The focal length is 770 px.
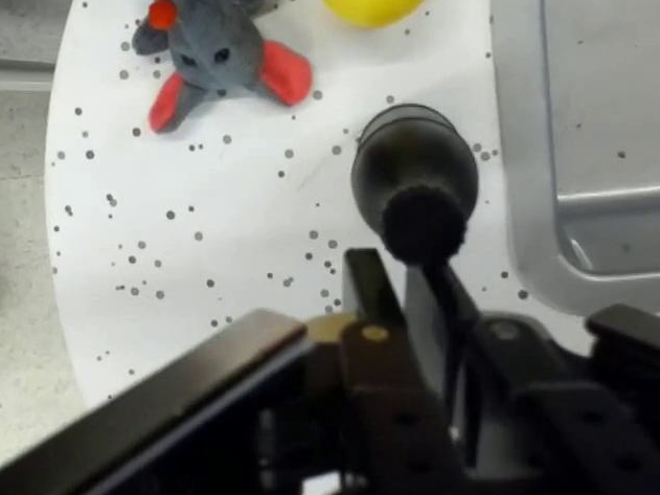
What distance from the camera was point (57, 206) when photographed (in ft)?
0.892

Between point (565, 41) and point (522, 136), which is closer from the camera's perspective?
point (522, 136)

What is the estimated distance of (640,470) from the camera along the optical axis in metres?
0.090

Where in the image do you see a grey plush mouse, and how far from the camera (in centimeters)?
(202,5), 21.1 centimeters

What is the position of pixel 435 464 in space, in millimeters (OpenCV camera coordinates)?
(12, 25, 91)

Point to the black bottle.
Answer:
[411, 162]

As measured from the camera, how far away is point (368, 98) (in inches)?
9.95

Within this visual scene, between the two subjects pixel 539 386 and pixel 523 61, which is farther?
pixel 523 61

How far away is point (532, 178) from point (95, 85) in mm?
150

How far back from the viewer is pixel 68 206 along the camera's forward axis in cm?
27.1

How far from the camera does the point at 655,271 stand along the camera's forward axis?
0.851 ft

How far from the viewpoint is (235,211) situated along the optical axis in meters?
0.267

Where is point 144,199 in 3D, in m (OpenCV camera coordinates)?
(-0.066, -0.017, 0.268)

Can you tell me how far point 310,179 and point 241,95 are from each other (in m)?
0.037

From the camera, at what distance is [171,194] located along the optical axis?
26.7 centimetres

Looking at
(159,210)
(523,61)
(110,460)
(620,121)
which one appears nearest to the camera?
(110,460)

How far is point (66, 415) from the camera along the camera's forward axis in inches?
37.83

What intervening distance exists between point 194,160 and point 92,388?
0.324 feet

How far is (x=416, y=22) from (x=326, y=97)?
37mm
